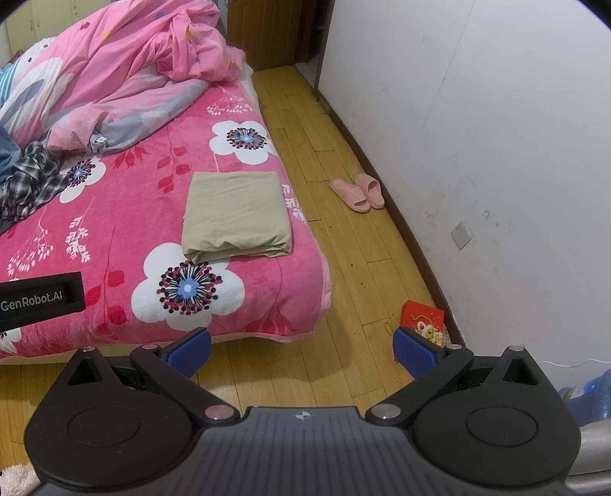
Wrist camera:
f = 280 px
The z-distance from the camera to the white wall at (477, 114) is 73 cm.
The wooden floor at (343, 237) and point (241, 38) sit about 204 cm from each other.
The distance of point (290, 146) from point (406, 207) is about 76 cm.
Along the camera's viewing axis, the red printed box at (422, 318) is 106 cm out.
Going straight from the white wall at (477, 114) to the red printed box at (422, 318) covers 80 cm.
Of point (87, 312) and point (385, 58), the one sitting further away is point (385, 58).
